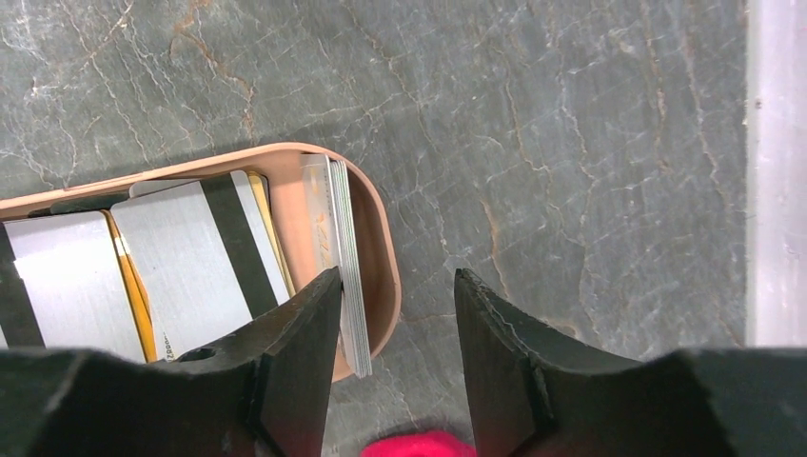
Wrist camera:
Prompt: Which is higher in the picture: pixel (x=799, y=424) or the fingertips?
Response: the fingertips

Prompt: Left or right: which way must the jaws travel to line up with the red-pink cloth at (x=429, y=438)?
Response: right

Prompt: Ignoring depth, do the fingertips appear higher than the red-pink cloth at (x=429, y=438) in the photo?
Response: yes

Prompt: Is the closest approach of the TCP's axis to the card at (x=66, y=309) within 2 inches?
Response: no

